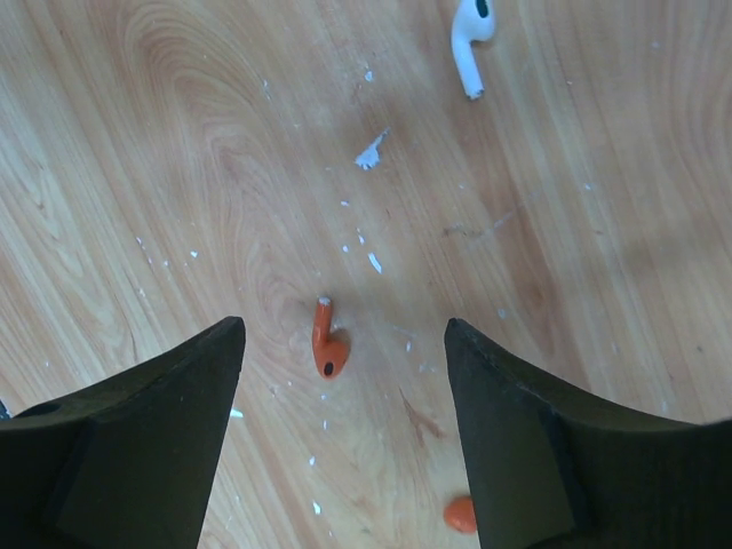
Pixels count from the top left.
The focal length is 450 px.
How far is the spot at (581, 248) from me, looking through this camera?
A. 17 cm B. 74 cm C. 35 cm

A

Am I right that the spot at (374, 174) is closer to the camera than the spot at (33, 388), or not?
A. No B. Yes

B

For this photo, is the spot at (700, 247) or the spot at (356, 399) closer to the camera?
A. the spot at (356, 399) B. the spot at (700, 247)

B

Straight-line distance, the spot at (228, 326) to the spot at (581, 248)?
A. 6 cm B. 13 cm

B

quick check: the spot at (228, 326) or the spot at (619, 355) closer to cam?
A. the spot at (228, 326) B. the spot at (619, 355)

A

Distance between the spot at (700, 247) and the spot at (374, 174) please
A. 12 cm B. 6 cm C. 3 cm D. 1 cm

A

